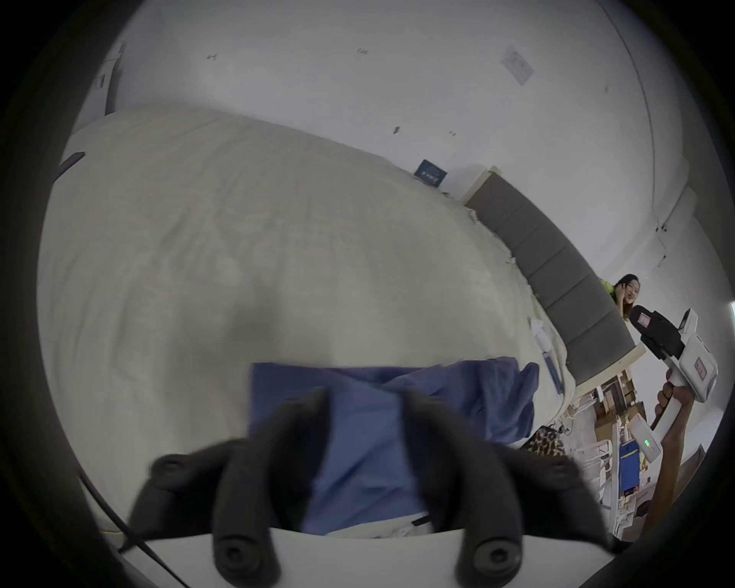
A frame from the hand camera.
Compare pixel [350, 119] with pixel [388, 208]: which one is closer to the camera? pixel [388, 208]
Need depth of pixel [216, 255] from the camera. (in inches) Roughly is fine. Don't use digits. nine inches
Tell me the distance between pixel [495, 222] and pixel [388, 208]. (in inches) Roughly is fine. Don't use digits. twenty-nine inches
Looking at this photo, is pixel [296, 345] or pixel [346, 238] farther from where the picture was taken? pixel [346, 238]
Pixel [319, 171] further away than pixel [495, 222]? no
